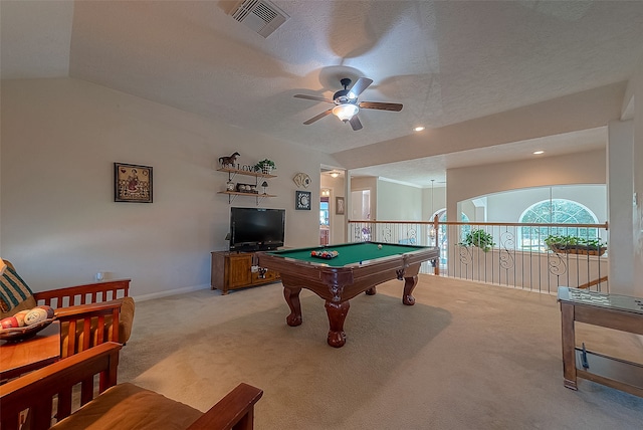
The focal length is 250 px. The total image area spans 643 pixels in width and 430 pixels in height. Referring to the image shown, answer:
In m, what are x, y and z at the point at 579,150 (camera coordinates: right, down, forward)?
(4.78, -1.20, 4.71)

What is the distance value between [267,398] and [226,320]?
134 centimetres

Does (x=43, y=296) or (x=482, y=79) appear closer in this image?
(x=43, y=296)

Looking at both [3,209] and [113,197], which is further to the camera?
[113,197]

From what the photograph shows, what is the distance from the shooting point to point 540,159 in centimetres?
531

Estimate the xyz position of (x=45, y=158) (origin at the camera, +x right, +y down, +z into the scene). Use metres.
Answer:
(-2.95, -0.61, 2.72)

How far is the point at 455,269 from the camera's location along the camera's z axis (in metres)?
6.32

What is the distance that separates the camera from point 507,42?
2.16 m

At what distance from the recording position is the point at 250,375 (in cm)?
179

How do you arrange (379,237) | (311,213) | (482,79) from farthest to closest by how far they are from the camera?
(379,237), (311,213), (482,79)

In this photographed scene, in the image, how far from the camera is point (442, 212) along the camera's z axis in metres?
9.70

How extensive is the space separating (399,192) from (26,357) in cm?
888

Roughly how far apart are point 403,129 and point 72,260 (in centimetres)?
487

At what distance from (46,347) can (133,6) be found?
7.23 ft

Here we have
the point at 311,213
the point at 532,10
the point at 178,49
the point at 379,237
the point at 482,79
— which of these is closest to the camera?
the point at 532,10

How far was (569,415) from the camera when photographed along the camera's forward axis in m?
1.44

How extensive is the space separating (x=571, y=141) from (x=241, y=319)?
5563 millimetres

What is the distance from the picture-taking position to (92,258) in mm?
2988

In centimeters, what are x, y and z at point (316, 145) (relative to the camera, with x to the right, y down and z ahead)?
(-9, -145, 526)

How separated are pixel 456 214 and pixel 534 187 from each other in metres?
1.61

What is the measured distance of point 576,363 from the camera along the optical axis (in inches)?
67.4

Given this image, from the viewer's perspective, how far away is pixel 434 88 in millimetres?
2945

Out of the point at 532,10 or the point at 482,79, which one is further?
the point at 482,79
